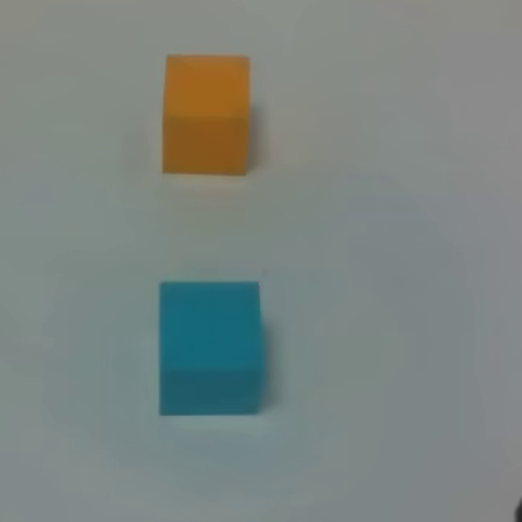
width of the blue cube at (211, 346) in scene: 0.040 m
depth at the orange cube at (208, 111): 0.442 m
